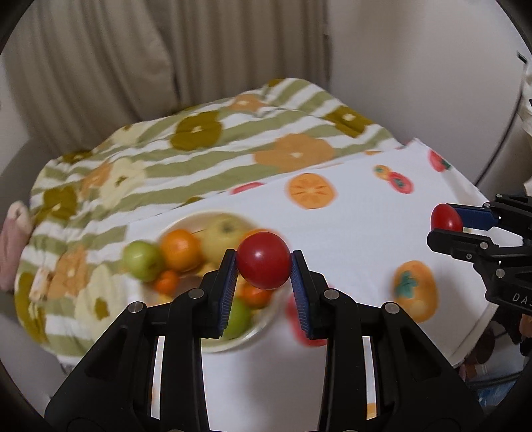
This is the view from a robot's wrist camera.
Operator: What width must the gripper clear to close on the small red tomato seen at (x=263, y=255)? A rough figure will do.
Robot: Just about 3 centimetres.
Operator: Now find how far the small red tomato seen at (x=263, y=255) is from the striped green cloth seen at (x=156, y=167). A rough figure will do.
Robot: They're about 76 centimetres apart.
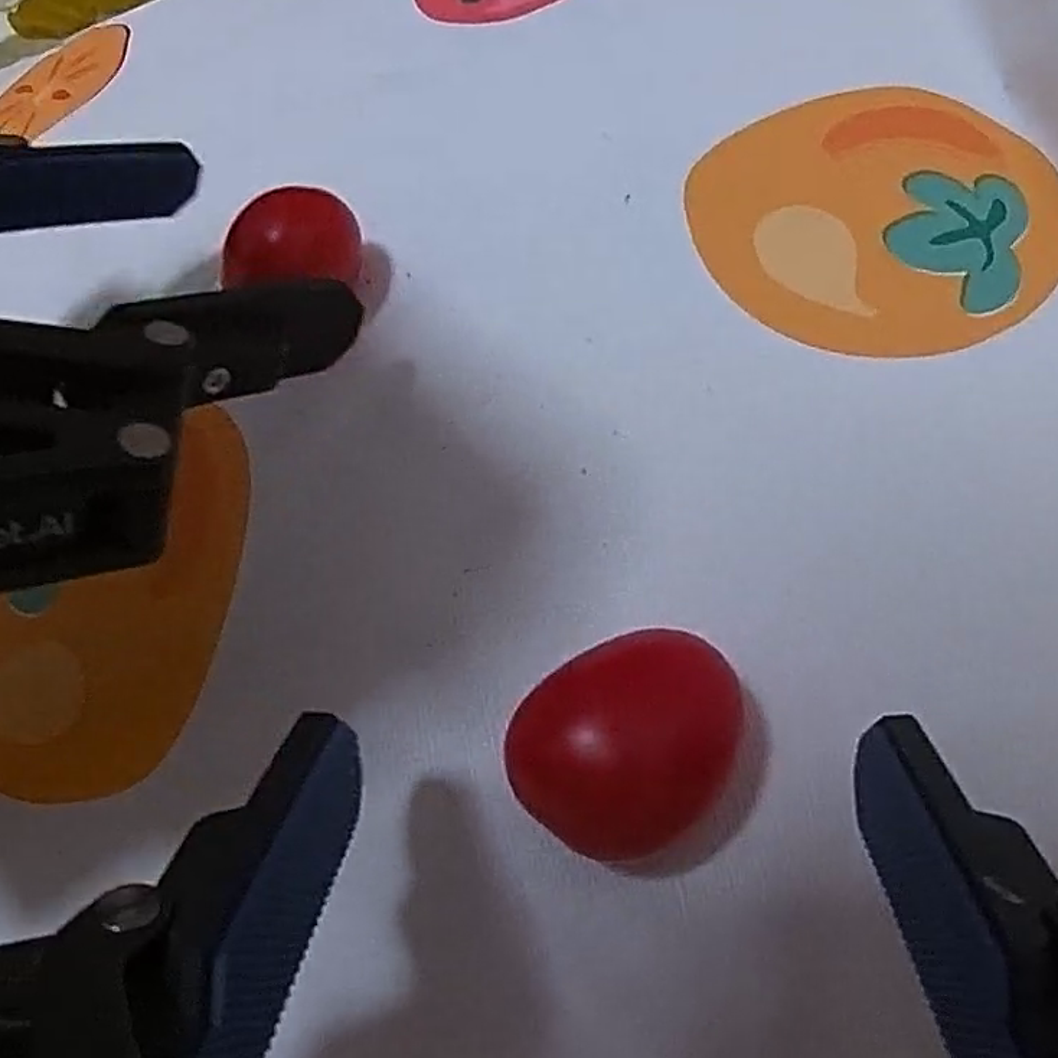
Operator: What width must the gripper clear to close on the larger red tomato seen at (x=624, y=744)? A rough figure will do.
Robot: Just about 3 centimetres.
